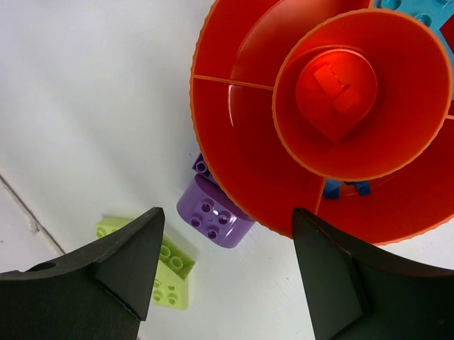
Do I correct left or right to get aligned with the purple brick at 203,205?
Left.
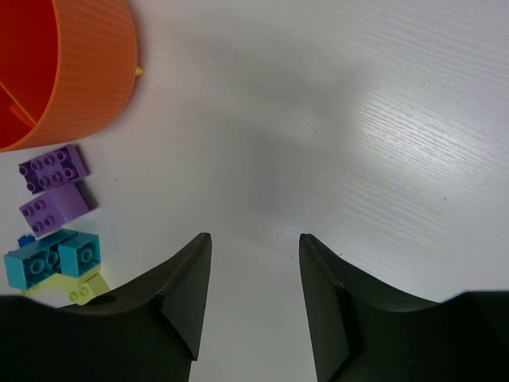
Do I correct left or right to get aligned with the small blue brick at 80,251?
Left.
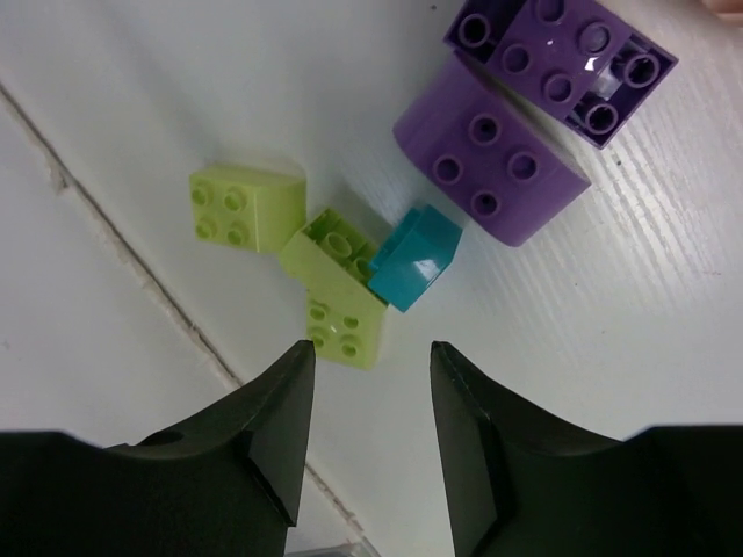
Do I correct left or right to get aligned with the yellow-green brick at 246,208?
Left.
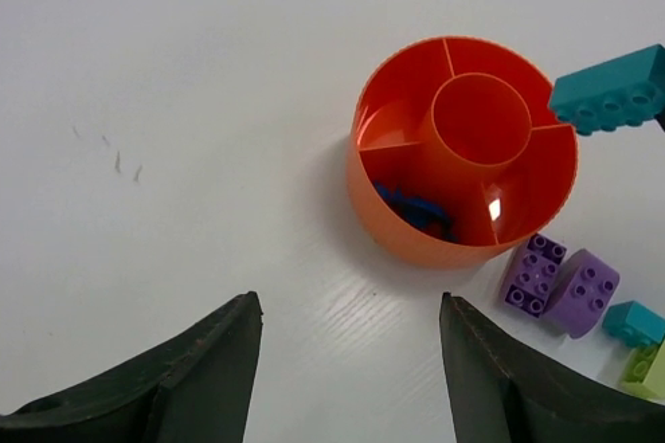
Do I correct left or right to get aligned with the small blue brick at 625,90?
Right.
